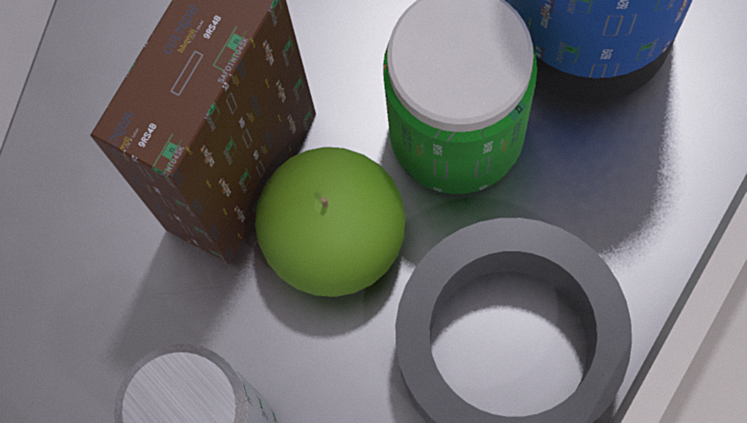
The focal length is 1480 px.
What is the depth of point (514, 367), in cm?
71.6
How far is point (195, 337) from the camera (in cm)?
72.6
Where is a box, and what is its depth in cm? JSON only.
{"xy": [210, 116], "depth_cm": 58.0}
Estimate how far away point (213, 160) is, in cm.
61.5
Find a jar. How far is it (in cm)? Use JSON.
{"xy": [458, 92], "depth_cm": 62.8}
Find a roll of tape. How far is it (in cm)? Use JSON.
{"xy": [532, 258], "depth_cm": 69.0}
